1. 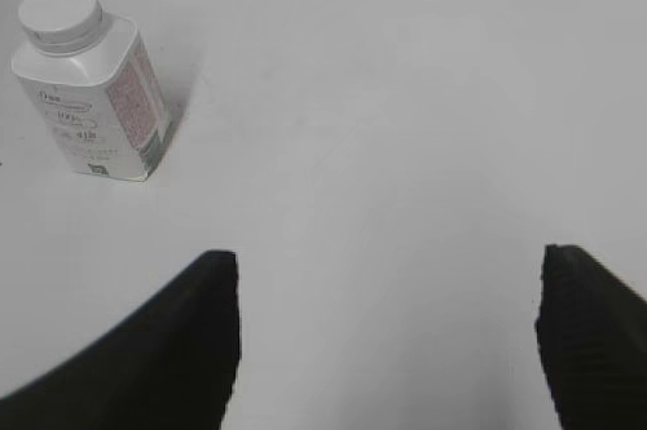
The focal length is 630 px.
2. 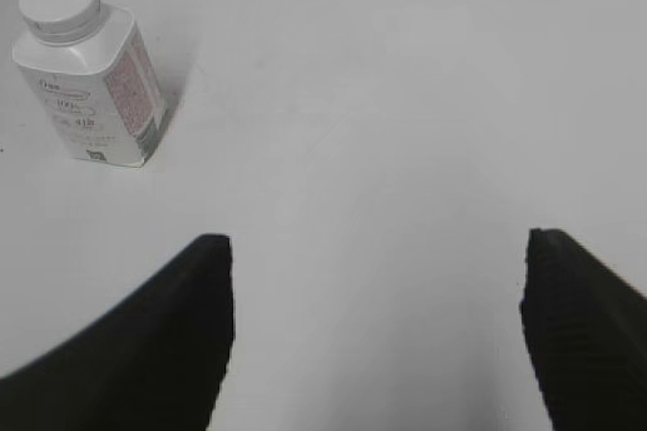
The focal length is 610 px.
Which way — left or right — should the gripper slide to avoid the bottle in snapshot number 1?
right
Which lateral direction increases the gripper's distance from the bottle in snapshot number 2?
right
